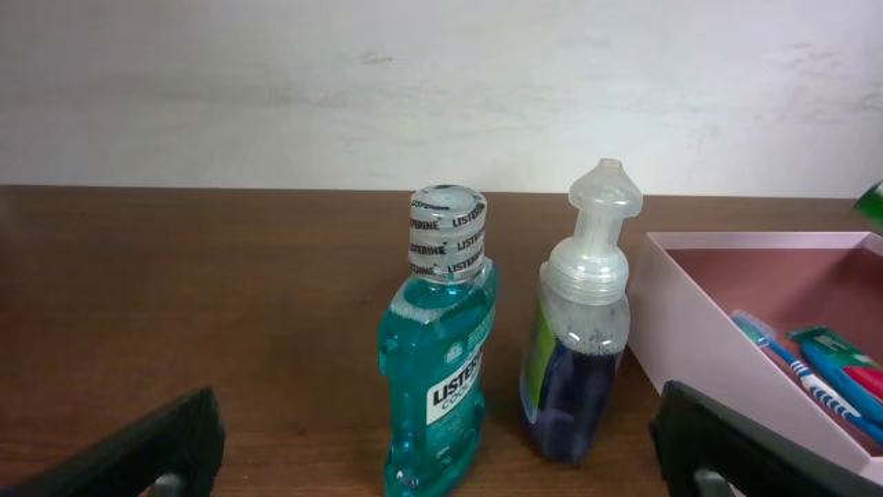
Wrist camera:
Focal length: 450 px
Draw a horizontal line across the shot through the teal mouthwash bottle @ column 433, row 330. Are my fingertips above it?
nope
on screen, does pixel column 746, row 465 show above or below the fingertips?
below
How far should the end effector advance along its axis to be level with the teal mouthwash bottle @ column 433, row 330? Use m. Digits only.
0.077
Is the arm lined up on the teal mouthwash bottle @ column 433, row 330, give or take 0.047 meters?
yep
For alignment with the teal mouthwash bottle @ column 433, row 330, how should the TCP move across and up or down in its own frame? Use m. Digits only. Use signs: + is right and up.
(-0.003, -0.037)
